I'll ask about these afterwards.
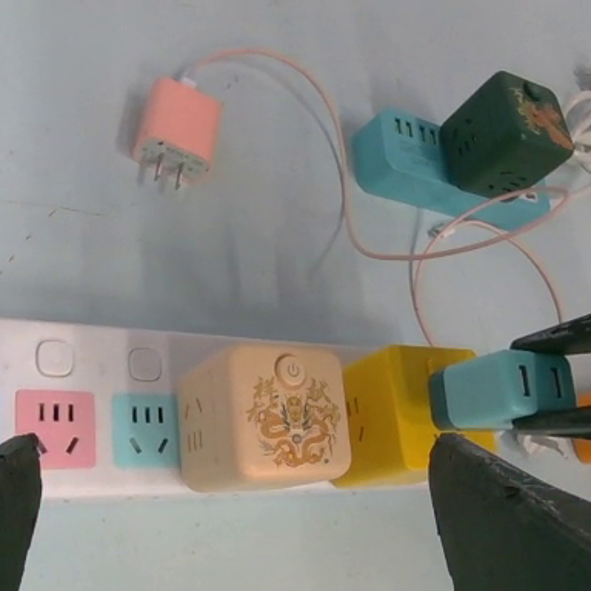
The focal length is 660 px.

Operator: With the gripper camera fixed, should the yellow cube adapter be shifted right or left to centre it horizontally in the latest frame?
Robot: left
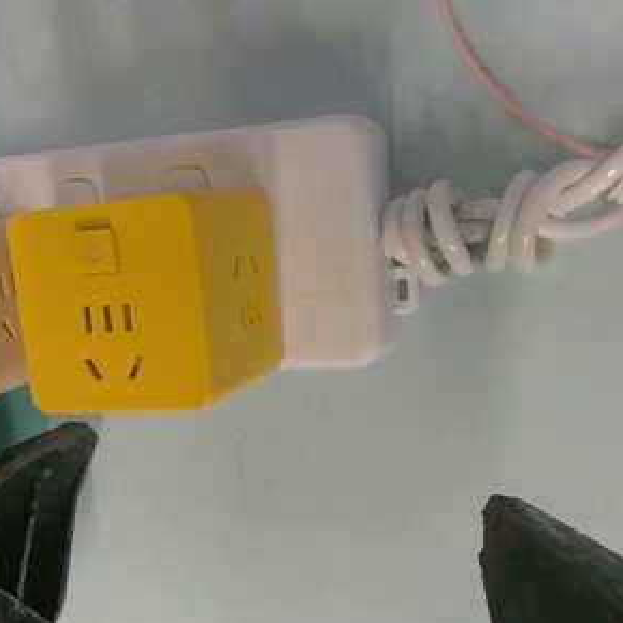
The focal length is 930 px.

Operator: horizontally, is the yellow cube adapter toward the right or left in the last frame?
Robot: left
